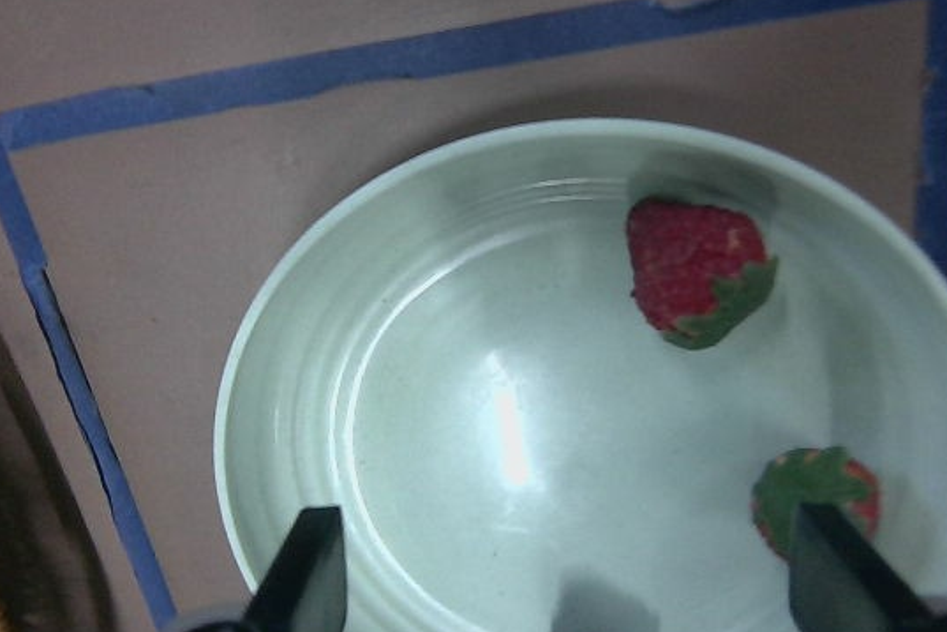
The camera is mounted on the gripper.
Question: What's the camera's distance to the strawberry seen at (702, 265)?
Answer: 0.177 meters.

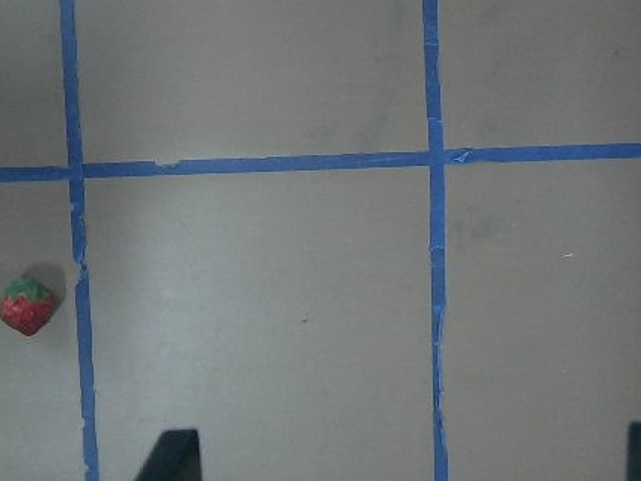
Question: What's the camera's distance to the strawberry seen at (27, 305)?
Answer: 0.450 meters.

